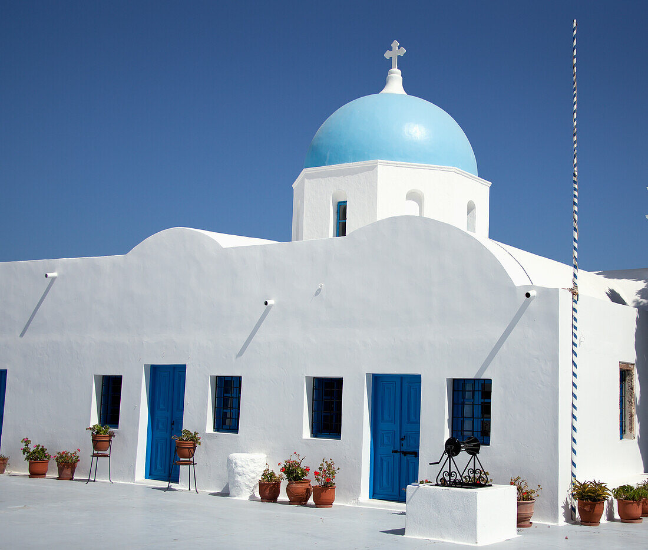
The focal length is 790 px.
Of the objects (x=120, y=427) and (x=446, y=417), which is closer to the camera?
(x=446, y=417)

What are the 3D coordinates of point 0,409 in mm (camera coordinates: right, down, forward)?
(-7201, 2993, 17531)

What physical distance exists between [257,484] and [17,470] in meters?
6.39

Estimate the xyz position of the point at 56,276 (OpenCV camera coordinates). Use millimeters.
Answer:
(-5696, 38, 16734)

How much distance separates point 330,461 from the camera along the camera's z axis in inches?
493

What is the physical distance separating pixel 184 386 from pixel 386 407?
167 inches

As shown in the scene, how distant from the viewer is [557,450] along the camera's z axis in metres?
10.7

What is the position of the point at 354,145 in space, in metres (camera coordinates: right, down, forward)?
(0.60, -2.54, 15.48)

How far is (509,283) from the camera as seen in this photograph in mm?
11328

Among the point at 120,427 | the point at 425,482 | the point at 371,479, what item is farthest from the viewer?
the point at 120,427

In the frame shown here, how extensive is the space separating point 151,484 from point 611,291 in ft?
31.6

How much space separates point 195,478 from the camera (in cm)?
1393

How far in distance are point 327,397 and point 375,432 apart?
3.61 ft

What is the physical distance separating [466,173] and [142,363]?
24.1ft

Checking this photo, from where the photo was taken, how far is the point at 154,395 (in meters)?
15.1

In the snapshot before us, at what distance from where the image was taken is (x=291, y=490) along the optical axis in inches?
484

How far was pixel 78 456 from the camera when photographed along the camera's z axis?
50.9ft

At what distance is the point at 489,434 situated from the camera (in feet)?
37.8

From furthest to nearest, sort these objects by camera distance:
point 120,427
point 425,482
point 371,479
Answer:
point 120,427 > point 371,479 > point 425,482

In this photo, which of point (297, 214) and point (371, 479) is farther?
point (297, 214)

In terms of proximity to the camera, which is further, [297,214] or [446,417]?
[297,214]

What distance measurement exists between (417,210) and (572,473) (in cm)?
614

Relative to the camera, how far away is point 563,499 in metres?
10.7
